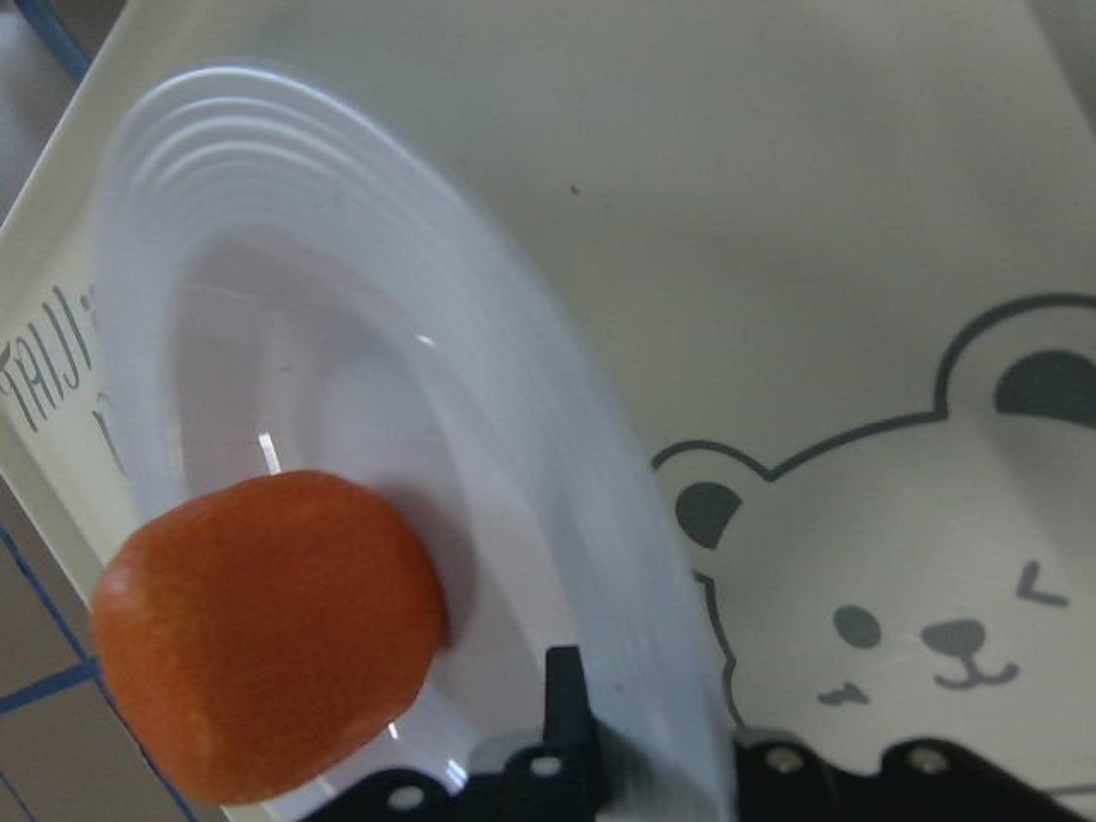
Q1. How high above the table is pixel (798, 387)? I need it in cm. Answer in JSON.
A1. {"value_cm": 0.0}

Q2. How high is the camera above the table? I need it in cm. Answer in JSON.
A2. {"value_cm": 14.7}

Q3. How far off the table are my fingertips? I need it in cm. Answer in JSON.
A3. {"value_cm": 3.7}

